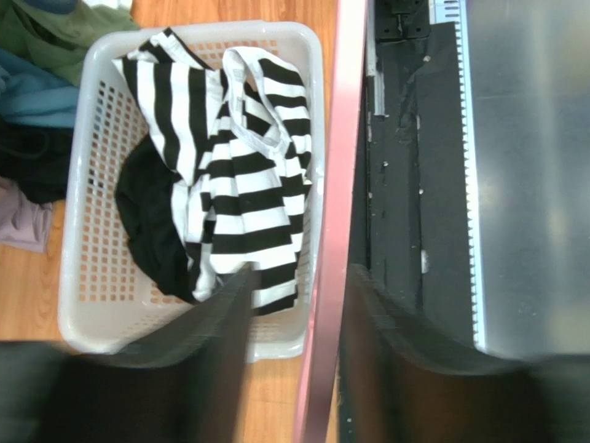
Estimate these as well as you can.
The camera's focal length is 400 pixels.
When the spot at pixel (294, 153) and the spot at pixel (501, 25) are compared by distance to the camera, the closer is the spot at pixel (294, 153).
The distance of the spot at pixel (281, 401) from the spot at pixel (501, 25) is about 0.546 m.
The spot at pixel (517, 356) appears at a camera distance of 0.439 m.
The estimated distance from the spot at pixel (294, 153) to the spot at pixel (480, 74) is 0.284 m.
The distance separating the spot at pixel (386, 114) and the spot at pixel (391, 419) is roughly 0.482 m.
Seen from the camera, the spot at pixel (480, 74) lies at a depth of 0.501 m.
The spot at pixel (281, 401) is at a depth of 0.462 m.
